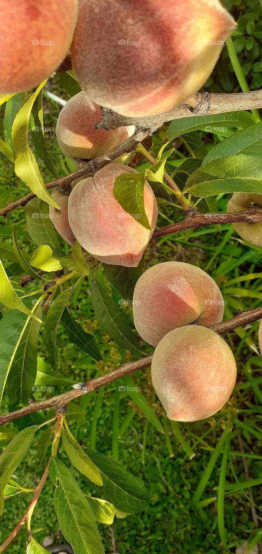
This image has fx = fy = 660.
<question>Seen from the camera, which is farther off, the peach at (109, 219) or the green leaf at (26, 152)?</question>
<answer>The peach is further.</answer>
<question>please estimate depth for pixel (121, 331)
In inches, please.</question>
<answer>Depth: 23 in.</answer>
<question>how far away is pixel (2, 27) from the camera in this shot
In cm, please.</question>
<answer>Roughly 28 cm.</answer>
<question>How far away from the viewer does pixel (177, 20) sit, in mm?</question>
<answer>Maybe 287 mm.</answer>
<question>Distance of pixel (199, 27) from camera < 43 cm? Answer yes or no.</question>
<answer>Yes.</answer>
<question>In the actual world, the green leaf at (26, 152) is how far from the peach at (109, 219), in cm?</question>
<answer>It comes to 11 cm.</answer>
